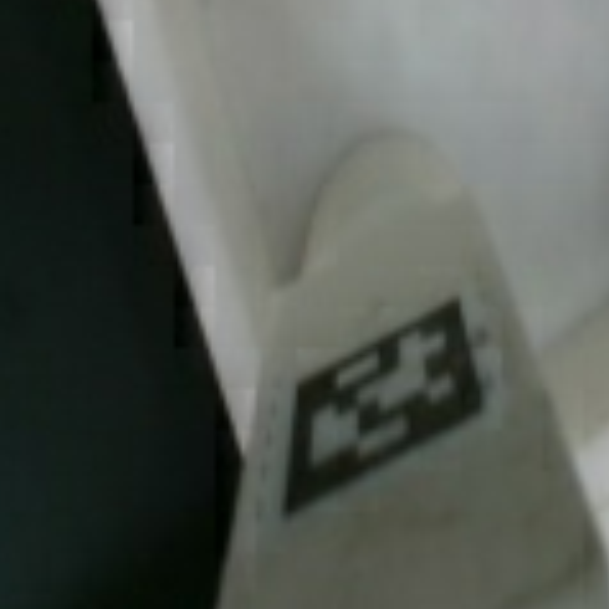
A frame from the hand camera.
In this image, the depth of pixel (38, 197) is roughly 15.0 centimeters.
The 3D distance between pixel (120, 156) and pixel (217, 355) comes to 3.3 centimeters.
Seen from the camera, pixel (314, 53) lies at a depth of 14.3 centimeters.
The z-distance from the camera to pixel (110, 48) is 14.5 centimeters.
